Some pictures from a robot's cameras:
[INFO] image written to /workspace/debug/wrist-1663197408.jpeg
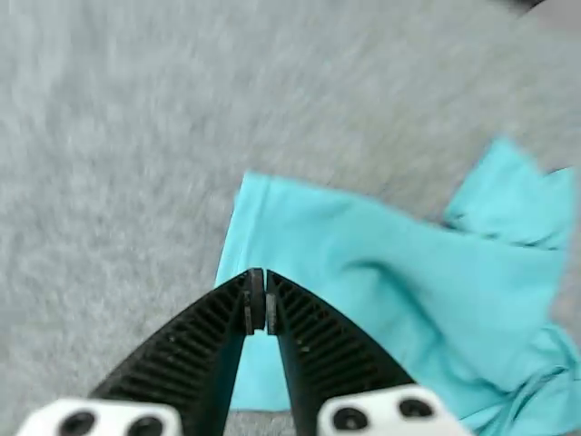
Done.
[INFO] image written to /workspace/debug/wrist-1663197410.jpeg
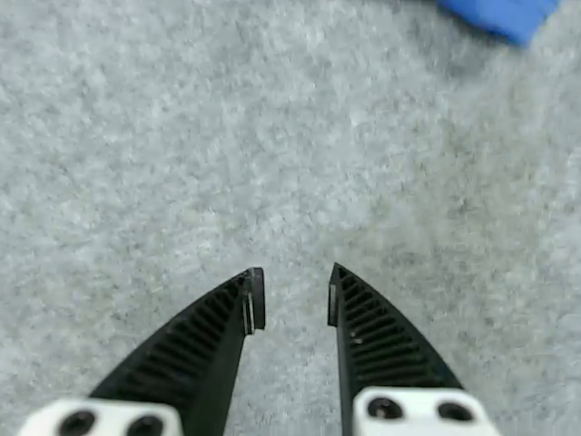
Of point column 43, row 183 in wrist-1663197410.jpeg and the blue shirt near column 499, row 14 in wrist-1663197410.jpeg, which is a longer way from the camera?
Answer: point column 43, row 183 in wrist-1663197410.jpeg
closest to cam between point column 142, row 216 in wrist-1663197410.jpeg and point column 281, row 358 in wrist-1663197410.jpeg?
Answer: point column 142, row 216 in wrist-1663197410.jpeg
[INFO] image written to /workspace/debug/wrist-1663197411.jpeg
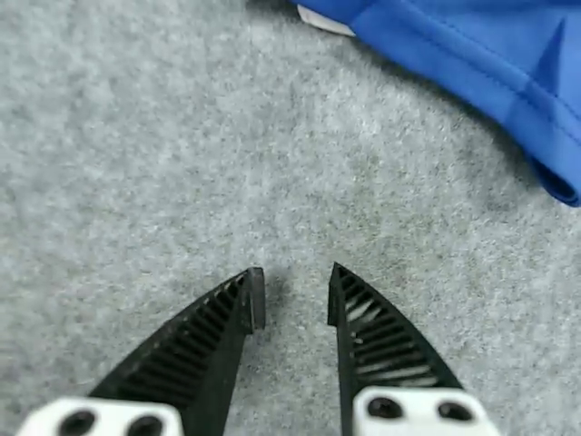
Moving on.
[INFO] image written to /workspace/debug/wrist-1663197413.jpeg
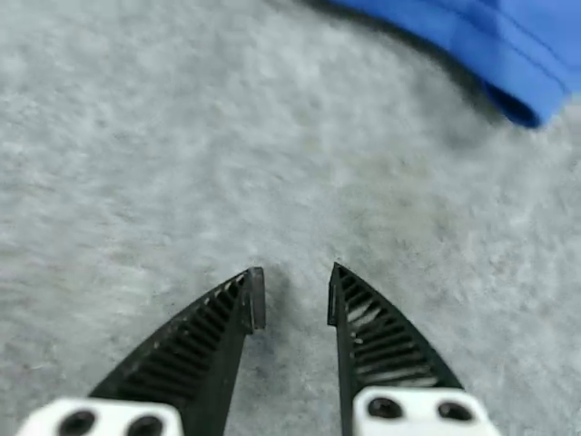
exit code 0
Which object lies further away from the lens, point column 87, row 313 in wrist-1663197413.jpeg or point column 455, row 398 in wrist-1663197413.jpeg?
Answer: point column 87, row 313 in wrist-1663197413.jpeg
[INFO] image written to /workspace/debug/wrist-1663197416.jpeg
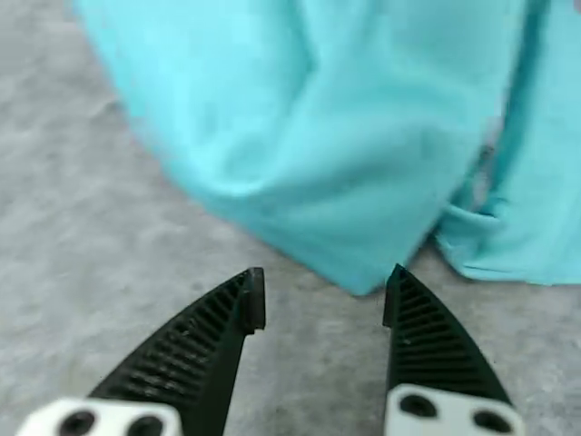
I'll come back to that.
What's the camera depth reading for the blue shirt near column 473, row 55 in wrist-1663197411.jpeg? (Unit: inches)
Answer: approx. 4.7 inches
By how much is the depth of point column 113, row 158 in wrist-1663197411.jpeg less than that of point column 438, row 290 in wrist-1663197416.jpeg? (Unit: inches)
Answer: 2.0 inches
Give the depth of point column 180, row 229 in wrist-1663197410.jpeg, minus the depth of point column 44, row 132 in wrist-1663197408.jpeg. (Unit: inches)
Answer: -3.7 inches
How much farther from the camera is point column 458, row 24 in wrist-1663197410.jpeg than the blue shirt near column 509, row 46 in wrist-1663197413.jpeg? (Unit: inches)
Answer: 1.6 inches
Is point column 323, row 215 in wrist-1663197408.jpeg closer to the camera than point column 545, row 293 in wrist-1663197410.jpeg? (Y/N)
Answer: N
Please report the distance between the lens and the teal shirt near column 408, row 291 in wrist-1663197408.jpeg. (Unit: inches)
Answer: approx. 11.4 inches
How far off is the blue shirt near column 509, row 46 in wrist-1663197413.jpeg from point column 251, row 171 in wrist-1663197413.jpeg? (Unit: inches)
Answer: approx. 3.1 inches
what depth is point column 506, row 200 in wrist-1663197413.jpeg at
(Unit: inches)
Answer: approx. 5.8 inches
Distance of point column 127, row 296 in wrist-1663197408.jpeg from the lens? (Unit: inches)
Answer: approx. 10.4 inches
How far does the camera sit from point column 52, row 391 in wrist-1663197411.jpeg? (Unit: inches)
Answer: approx. 5.3 inches
